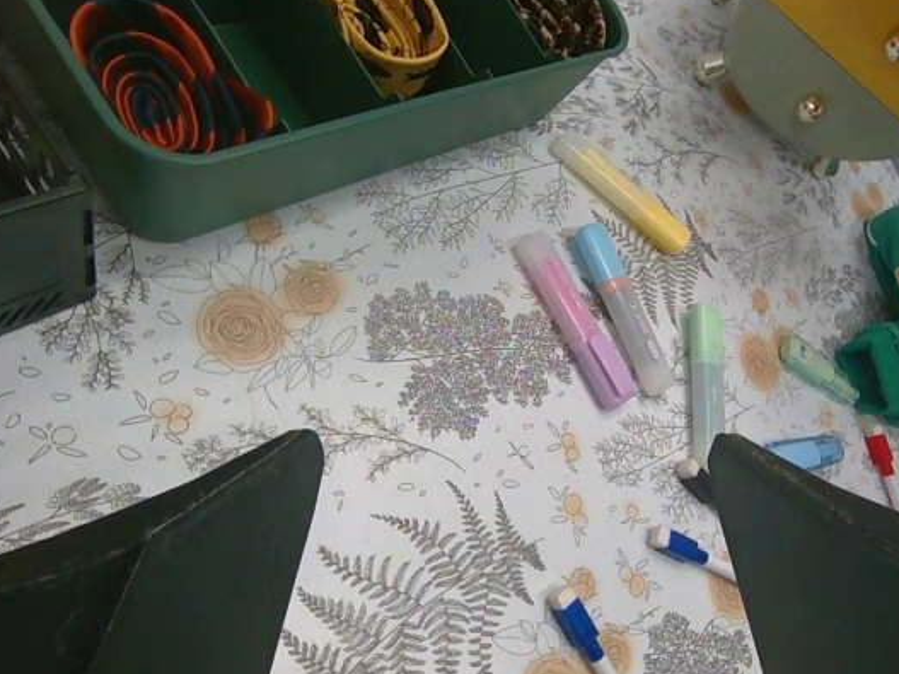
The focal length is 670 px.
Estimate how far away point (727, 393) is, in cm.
47.5
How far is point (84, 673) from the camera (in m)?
0.071
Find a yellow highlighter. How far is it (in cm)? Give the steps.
Location: (580, 156)
Edge pixels: (560, 137), (685, 248)
Size in pixels = sqrt((685 - 560)**2 + (248 - 137)**2) = 167 px
Real size ~ 11.7 cm
Distance from the camera = focal length * real size / size in pixels = 670 * 11.7 / 167 = 46.9 cm
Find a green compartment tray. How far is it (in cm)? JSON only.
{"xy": [258, 17], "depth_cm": 35.2}
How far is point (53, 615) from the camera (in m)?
0.066
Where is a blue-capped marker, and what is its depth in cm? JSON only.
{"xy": [577, 625], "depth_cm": 34.3}
